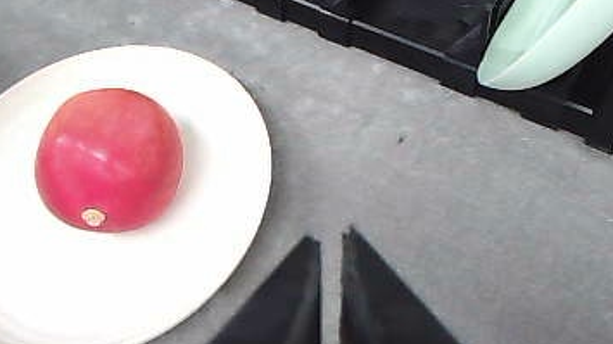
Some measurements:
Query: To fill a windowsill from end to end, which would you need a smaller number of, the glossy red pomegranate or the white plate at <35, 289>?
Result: the white plate
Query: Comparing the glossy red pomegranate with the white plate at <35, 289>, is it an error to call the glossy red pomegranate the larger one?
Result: yes
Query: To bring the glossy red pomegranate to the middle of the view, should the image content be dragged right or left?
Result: right
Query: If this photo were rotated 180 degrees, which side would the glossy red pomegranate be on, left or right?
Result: right
